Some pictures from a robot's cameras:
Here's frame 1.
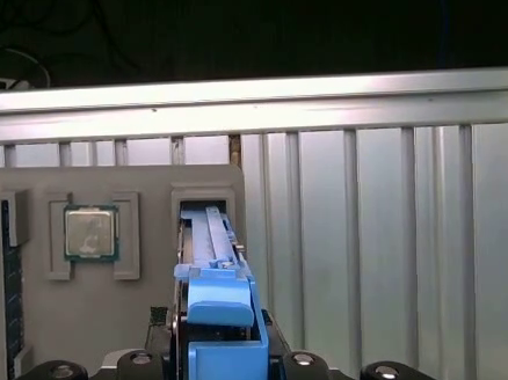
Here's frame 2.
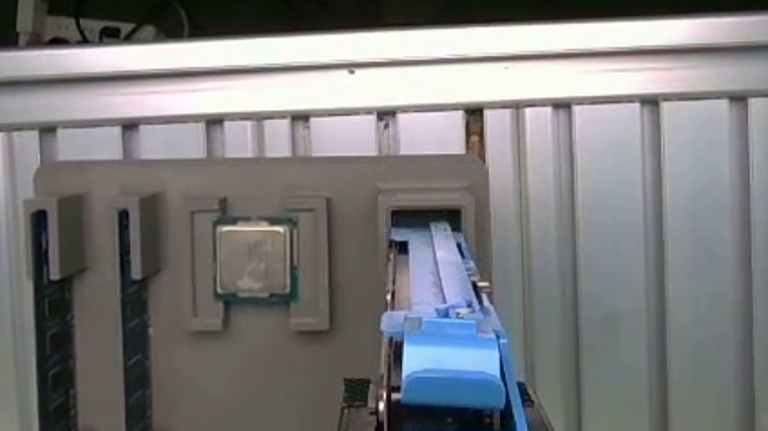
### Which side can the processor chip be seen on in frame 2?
left

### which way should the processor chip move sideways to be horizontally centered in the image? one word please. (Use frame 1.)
right

